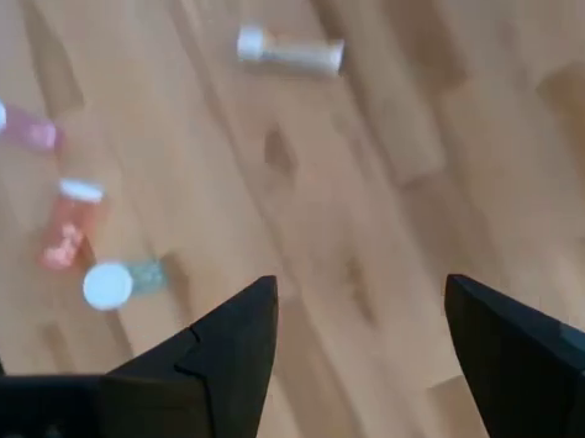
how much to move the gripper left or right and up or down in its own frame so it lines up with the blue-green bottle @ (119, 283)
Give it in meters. 0.134 m left and 0.060 m down
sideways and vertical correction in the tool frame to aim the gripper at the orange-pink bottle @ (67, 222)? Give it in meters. 0.199 m left and 0.044 m down
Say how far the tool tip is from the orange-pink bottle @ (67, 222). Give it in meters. 0.265 m
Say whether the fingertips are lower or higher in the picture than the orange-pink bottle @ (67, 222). lower
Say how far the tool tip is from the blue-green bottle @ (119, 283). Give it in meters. 0.183 m
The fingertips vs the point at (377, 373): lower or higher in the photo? higher
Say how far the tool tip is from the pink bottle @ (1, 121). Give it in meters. 0.256 m
